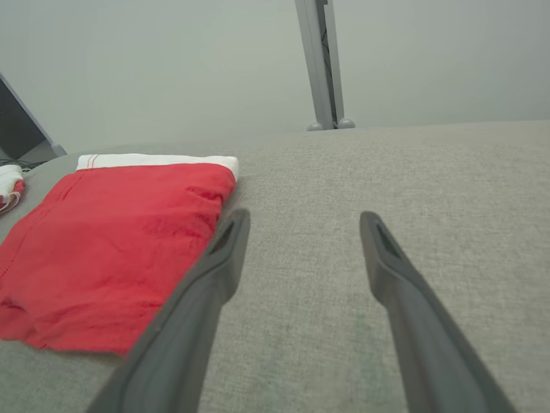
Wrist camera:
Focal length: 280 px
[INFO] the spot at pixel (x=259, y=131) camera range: 0.71 m
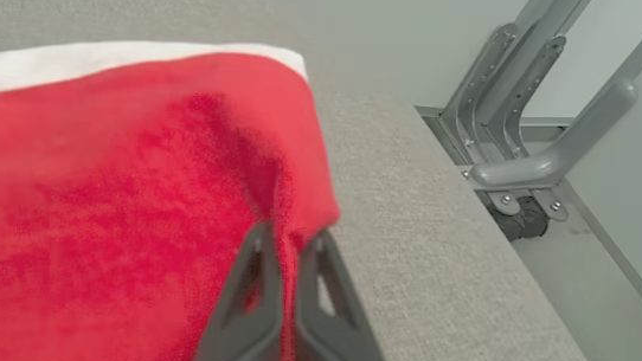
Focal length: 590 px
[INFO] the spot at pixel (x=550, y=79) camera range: 0.92 m
